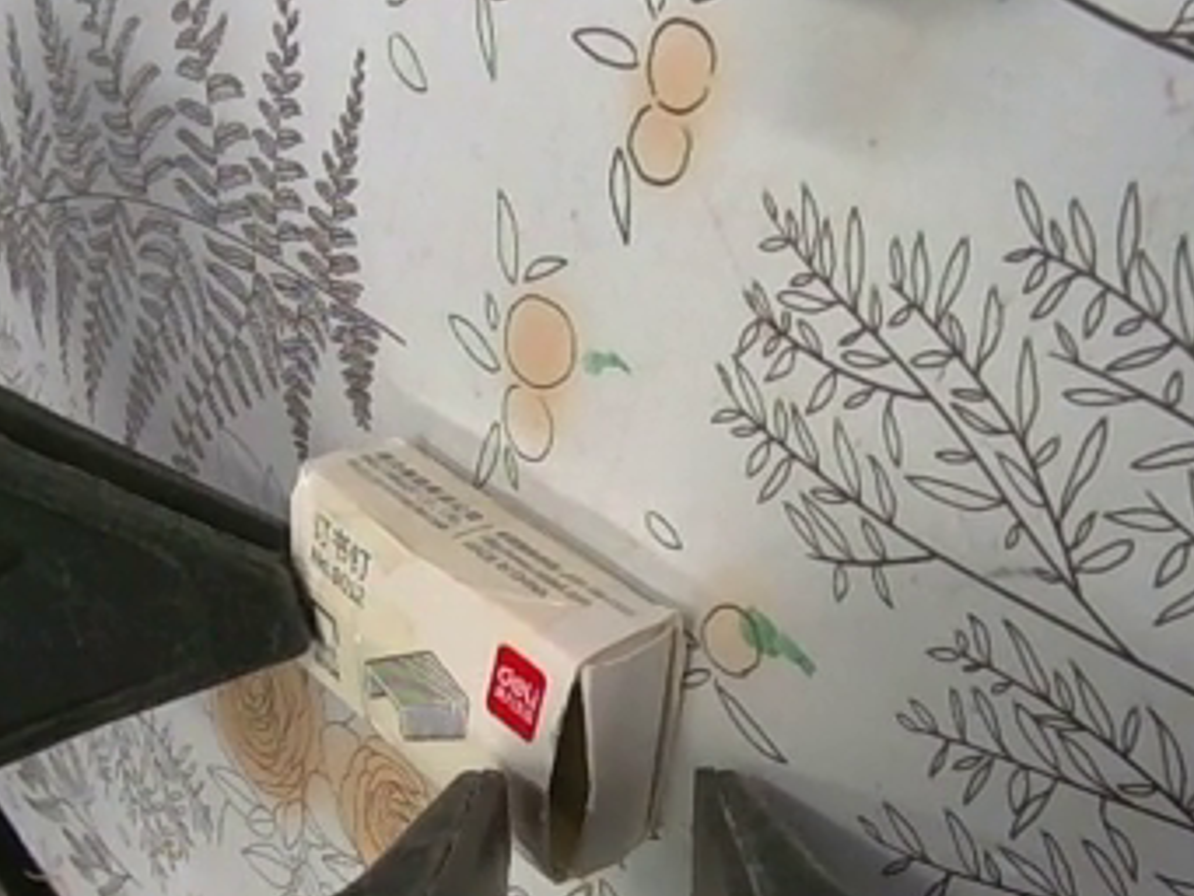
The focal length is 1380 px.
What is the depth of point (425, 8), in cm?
16.5
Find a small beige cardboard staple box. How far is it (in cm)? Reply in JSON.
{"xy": [495, 649], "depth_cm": 14.8}
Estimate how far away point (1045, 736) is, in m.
0.120
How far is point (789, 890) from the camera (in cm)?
10.6
